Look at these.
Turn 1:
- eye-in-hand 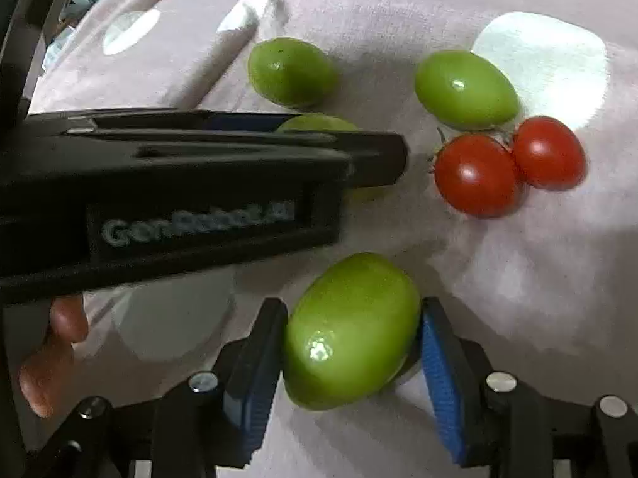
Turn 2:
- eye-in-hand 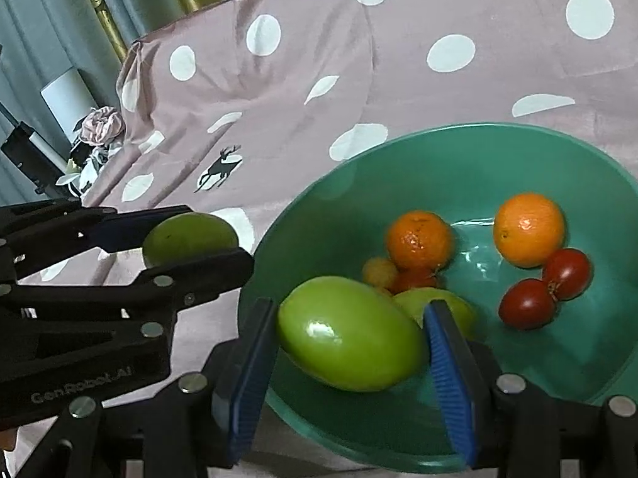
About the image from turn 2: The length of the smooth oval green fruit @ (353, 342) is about 4.5 centimetres.
